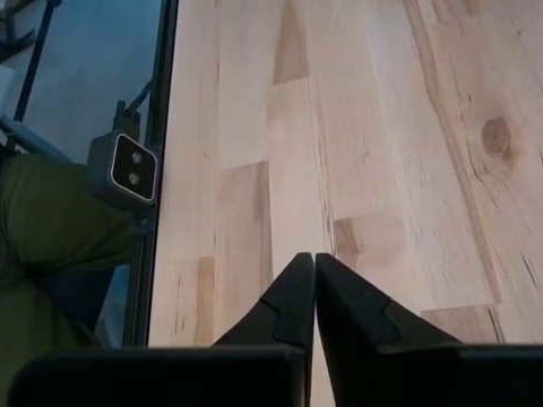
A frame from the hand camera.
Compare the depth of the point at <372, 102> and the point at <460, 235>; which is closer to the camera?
The point at <460, 235>

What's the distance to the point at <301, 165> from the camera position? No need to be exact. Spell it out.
Twenty-seven centimetres

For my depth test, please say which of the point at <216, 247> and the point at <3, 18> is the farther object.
The point at <3, 18>

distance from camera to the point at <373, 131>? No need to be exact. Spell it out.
Twenty-six centimetres

